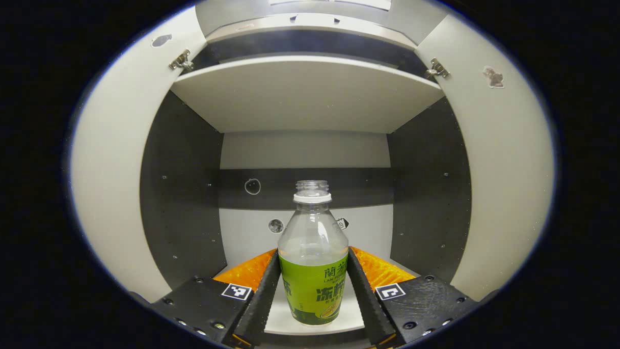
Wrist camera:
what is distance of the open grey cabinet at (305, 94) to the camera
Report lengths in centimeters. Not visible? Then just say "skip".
25.6
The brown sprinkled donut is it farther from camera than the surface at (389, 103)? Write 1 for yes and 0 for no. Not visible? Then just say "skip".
skip
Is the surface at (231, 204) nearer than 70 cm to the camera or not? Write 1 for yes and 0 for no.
1
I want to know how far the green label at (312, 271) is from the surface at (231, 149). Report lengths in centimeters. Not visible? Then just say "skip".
39.1
